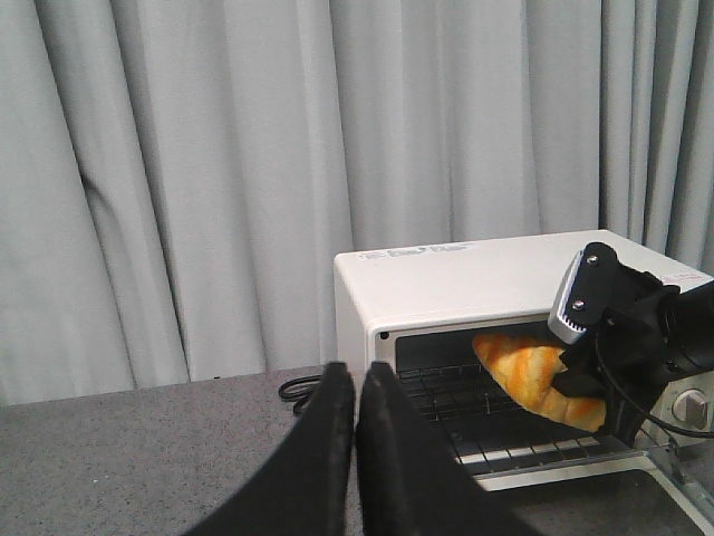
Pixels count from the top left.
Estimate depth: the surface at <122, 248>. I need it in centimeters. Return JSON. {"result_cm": 71.1}
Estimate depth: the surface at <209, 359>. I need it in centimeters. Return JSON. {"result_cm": 76.6}
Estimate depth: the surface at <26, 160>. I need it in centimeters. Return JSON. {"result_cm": 65.0}
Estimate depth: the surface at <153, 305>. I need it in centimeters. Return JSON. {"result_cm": 72.4}
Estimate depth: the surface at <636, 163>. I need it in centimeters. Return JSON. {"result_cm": 79.7}
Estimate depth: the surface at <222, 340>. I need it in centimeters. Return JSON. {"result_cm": 76.1}
